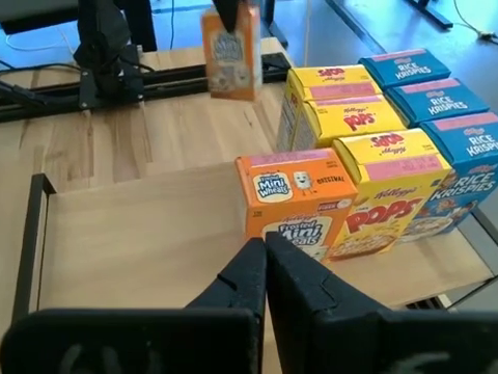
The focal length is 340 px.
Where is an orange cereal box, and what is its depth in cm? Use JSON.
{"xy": [232, 53], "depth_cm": 47.5}
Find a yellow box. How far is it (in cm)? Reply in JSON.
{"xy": [332, 119], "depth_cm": 25.5}
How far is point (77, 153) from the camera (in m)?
0.60
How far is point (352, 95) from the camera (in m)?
0.28
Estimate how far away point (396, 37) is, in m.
2.90
